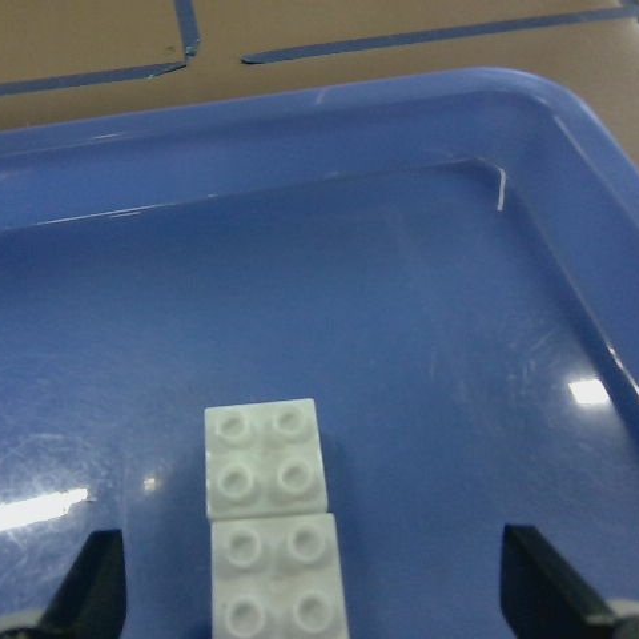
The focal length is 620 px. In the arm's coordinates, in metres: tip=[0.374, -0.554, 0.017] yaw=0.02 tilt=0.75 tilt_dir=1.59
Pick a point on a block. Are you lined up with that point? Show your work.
Block: at (262, 446)
Where the gripper would land, going straight down: (310, 546)
Offset right in the image: about -0.012 m
Offset up in the image: about 0.026 m
Image right, in the arm's axes = (cos(yaw), sin(yaw)) = (cos(0.02), sin(0.02)) = (1.000, 0.020)
Image up, in the arm's axes = (-sin(yaw), cos(yaw)) = (-0.020, 1.000)
Move = offset right * image right + offset up * image up = -0.012 * (1.000, 0.020) + 0.026 * (-0.020, 1.000) = (-0.013, 0.026) m
Target = tip + move = (0.374, -0.554) + (-0.013, 0.026) = (0.361, -0.528) m
Distance to move = sqrt((-0.013)^2 + 0.026^2) = 0.029 m
Lined up (within 0.02 m)? 0.029 >= 0.02, so no
